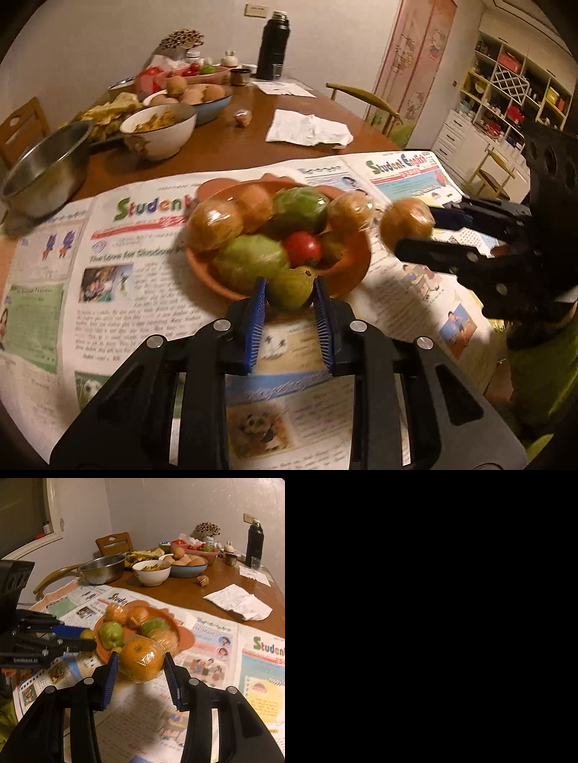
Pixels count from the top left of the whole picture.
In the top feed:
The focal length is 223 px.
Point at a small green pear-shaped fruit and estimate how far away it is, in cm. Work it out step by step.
Location: (290, 294)
Edges: (268, 296), (313, 285)
Size in the image = sqrt((313 - 268)^2 + (296 - 285)^2) = 46 px
Actual size ≈ 2.4 cm
Depth = focal length * actual size / size in the image = 223 * 2.4 / 46 = 11.6 cm
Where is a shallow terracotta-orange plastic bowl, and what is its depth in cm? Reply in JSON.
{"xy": [356, 268], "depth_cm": 18.1}
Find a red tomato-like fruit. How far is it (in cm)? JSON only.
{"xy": [302, 249], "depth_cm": 17.4}
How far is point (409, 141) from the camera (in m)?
2.171
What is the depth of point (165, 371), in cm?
5.6
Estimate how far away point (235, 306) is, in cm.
9.5
